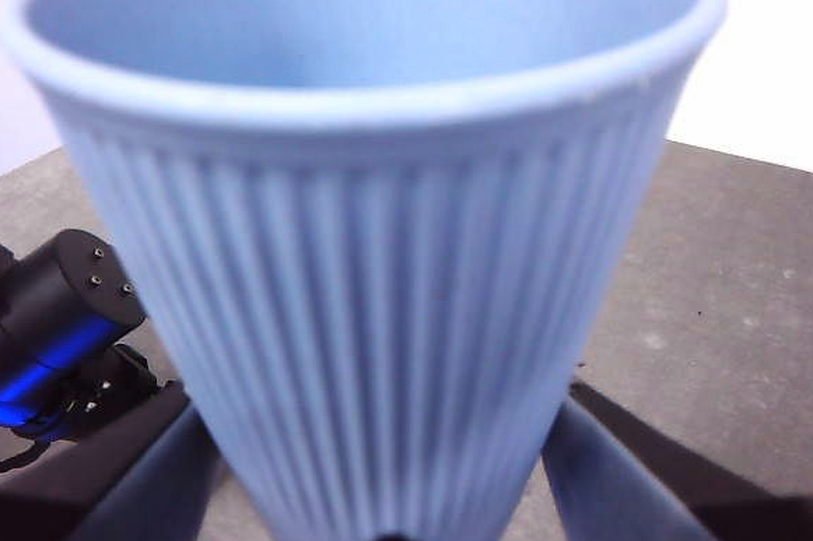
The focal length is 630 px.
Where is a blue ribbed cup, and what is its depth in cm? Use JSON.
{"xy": [364, 144], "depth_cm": 4.8}
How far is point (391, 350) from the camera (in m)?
0.065
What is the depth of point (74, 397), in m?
0.384
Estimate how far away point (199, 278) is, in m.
0.062
